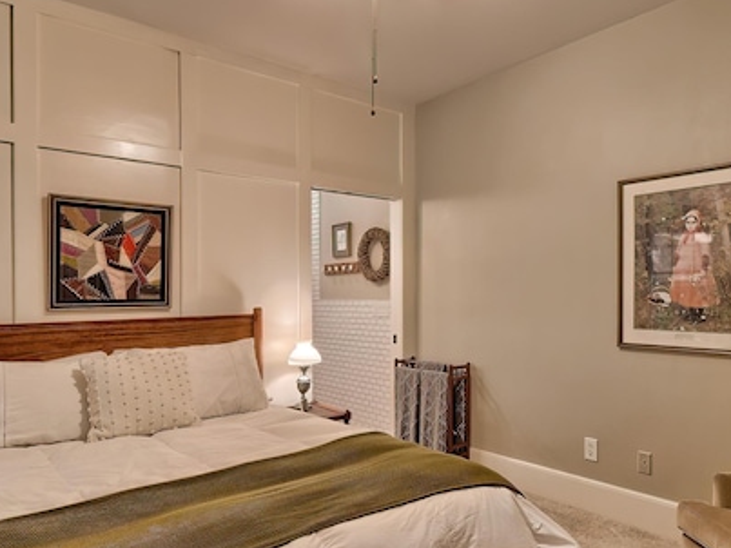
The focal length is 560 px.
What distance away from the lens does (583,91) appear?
3.34 meters

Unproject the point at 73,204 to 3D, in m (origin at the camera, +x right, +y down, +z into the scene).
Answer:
(-1.53, -0.36, 3.10)

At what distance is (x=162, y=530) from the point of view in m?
1.53

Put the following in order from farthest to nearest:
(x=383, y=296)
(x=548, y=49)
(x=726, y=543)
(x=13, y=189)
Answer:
(x=383, y=296) > (x=548, y=49) > (x=13, y=189) > (x=726, y=543)

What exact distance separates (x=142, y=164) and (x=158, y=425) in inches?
60.2

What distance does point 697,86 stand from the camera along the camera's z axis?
280 centimetres

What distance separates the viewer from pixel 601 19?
3.10 m

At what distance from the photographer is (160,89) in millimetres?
3427

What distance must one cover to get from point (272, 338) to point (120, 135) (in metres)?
1.52

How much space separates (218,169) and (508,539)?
2.74 meters

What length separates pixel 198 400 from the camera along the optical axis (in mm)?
2970

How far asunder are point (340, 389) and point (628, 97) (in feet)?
11.7

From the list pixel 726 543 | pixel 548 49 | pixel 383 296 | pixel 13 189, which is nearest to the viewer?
pixel 726 543

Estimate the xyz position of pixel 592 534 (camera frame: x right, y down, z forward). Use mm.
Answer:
(1231, 1414, 2918)

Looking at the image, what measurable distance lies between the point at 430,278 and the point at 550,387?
1333mm

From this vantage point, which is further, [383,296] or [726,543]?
[383,296]

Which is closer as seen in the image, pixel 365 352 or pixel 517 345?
pixel 517 345

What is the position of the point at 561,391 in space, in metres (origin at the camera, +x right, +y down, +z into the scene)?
(1.24, 0.74, 3.44)

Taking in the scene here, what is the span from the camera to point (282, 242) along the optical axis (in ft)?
12.7

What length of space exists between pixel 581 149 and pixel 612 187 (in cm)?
33

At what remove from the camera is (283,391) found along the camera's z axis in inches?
150

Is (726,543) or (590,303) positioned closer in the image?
(726,543)

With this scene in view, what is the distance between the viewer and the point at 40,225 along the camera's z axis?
3.03 metres
